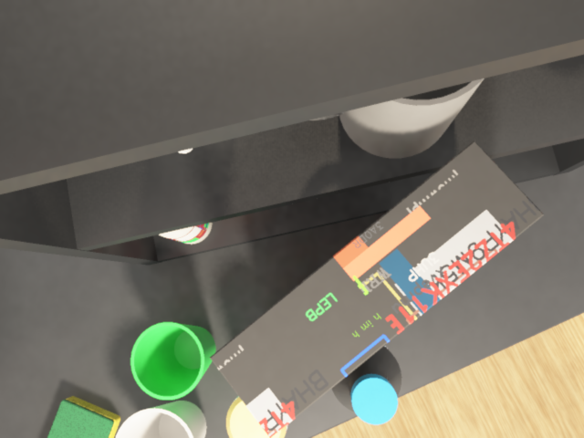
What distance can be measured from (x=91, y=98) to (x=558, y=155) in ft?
1.676

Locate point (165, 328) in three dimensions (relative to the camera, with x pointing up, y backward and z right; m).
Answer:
(-0.110, -0.521, -0.128)

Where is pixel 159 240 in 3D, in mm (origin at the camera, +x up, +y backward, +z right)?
(-25, -594, -153)

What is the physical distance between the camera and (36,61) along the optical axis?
0.210 meters

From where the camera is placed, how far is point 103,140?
0.668 feet

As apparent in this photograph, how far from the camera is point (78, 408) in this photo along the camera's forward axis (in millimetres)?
568

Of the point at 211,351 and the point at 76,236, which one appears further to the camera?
the point at 211,351

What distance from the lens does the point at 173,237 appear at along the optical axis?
51.6 centimetres

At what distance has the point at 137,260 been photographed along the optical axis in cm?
54.2

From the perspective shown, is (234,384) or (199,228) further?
(199,228)

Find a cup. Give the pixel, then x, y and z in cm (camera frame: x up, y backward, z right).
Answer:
(172, 359), at (-15.7, -57.8, -13.5)

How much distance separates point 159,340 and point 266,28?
416mm

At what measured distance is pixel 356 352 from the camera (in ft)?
0.949

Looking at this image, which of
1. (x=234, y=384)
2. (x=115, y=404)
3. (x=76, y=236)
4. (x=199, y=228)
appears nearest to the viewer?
(x=234, y=384)

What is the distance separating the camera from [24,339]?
1.993 ft

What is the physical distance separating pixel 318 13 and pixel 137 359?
1.321ft

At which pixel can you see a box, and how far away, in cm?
(374, 287), 29.3 cm

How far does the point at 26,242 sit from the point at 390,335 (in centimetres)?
23.5

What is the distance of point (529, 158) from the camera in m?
0.576
